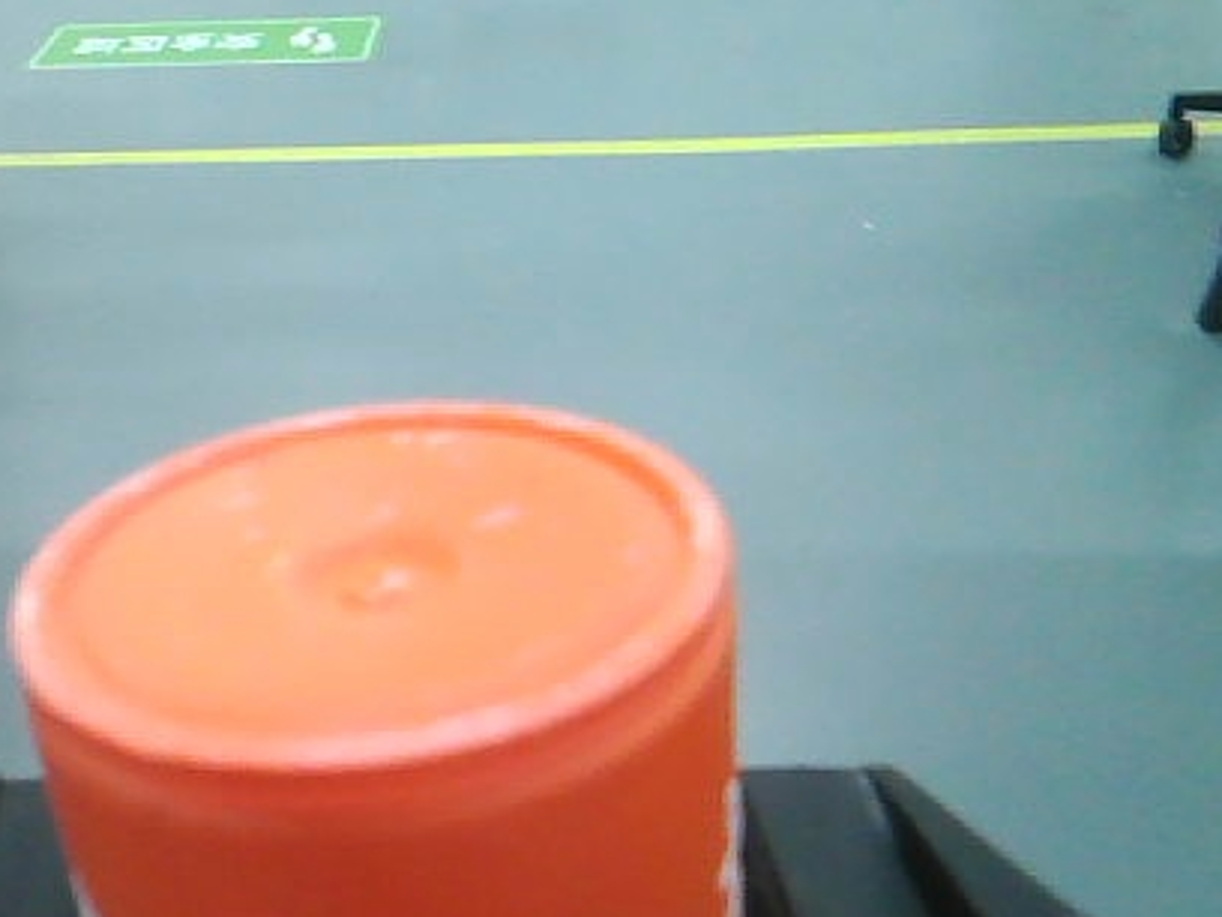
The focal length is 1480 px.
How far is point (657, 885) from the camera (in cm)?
8.1
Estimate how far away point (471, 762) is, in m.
0.07
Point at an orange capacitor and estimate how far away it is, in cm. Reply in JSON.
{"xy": [387, 789], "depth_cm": 7.3}
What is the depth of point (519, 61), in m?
3.03
